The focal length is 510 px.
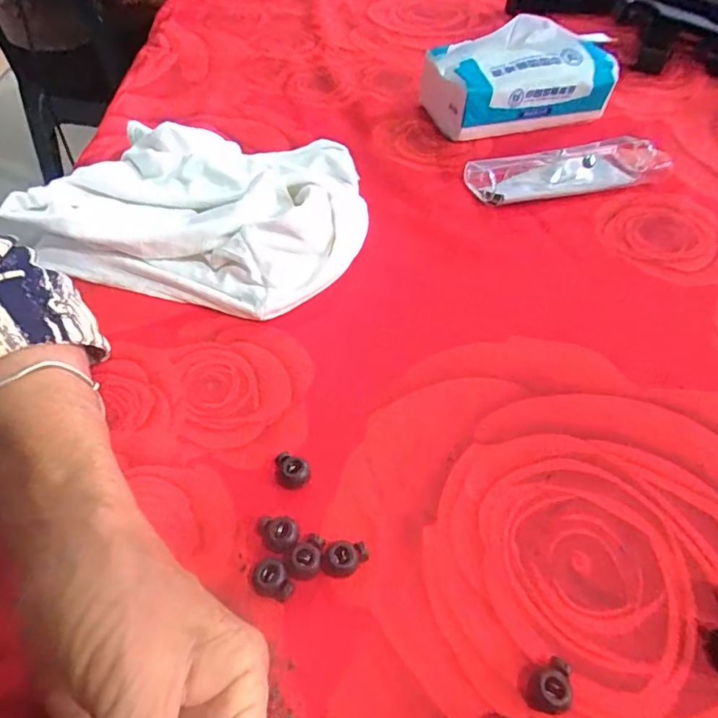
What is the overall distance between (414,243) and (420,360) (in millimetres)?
111

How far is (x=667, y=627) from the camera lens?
0.707 feet

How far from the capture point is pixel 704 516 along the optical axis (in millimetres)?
245

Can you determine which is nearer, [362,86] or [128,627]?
[128,627]

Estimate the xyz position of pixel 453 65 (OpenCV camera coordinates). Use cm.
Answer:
(8.2, -25.5, 43.9)

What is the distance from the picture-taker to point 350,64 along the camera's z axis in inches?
22.46

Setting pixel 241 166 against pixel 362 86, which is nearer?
pixel 241 166

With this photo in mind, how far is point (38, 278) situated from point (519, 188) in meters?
0.337

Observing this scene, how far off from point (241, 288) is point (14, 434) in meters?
0.152

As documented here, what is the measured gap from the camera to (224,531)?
243mm

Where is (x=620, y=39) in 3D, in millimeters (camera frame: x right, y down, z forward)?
(294, -359, 568)

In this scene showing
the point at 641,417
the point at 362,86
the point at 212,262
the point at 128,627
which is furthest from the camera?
the point at 362,86

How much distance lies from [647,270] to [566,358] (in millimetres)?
108

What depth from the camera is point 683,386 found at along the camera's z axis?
0.289m

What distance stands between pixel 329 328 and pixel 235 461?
0.105 metres

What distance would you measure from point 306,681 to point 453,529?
0.298 ft

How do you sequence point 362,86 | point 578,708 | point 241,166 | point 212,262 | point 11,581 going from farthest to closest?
point 362,86 > point 241,166 > point 212,262 > point 11,581 > point 578,708

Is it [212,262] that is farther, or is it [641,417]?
[212,262]

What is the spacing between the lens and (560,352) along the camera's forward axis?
0.308 m

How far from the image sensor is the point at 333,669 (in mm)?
207

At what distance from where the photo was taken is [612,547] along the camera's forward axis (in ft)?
0.775

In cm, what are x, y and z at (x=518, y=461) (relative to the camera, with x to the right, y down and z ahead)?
(8.4, 5.4, 26.4)

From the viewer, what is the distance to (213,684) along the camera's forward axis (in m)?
0.163
